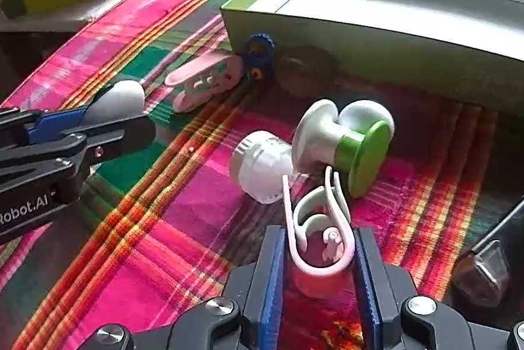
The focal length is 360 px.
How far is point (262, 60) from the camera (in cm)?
19.8
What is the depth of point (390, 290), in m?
0.082
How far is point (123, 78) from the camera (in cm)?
25.0
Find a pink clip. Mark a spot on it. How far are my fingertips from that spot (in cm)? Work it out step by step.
Where the fingertips would meet: at (317, 245), depth ≈ 12.9 cm
Pink clip: at (211, 73), depth ≈ 20.4 cm
Forward = object depth - fingertip depth = 20.4 - 12.9 = 7.5 cm
Right of the fingertips ≈ -6.2 cm
Down from the fingertips ≈ -7.9 cm
Distance = sqrt(forward^2 + right^2 + down^2) = sqrt(7.5^2 + (-6.2)^2 + (-7.9)^2) = 12.5 cm
